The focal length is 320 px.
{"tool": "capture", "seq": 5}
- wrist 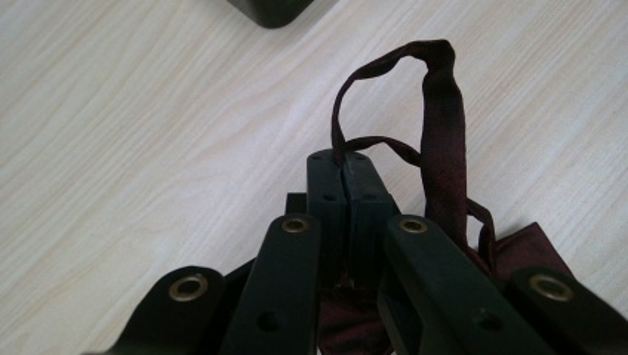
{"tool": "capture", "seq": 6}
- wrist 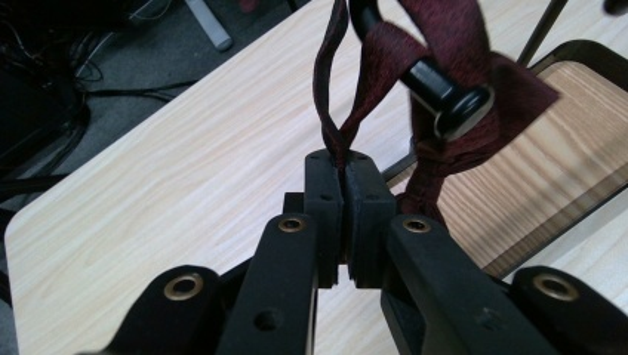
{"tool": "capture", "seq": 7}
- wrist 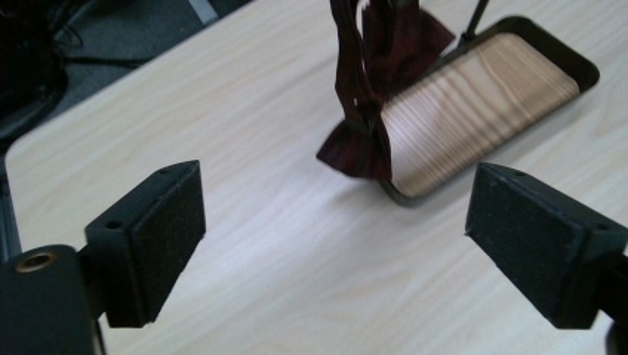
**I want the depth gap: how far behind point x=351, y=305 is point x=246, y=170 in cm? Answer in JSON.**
{"estimate_cm": 6.0}

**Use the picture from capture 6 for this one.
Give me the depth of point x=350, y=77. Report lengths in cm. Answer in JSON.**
{"estimate_cm": 30.8}

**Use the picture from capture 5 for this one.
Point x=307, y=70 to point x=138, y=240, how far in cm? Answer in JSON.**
{"estimate_cm": 14.6}

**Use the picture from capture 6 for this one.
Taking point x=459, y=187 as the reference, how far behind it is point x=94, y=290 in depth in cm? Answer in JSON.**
{"estimate_cm": 5.5}

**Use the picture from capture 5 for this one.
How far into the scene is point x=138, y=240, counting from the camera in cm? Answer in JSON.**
{"estimate_cm": 19.3}

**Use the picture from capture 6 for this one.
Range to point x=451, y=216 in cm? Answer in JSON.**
{"estimate_cm": 22.9}

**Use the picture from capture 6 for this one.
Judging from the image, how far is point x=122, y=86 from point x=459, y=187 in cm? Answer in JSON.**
{"estimate_cm": 148.1}

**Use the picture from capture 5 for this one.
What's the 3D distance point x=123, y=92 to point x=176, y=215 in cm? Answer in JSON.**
{"estimate_cm": 10.0}

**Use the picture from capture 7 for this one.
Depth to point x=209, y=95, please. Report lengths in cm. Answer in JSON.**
{"estimate_cm": 35.5}

